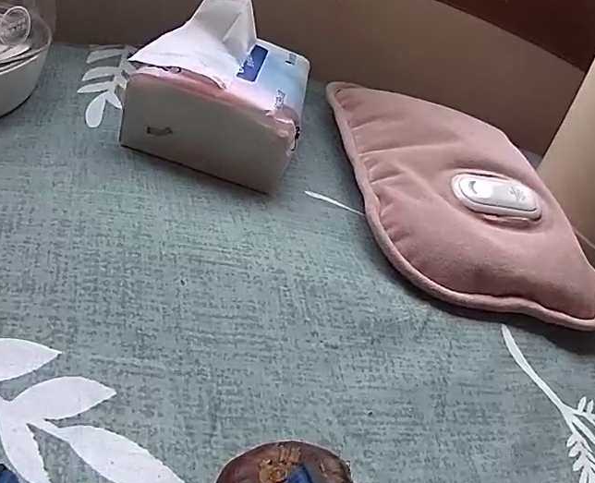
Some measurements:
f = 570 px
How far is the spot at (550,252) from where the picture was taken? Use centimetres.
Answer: The camera is 31.2 cm from the spot at (550,252).
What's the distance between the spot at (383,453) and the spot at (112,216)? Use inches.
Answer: Approximately 6.0 in.
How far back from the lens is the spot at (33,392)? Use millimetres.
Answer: It's roughly 165 mm from the lens.
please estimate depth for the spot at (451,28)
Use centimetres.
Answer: Its depth is about 54.7 cm.
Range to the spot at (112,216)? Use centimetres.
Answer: Approximately 24.5 cm.
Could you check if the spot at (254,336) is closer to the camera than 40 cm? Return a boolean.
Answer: true
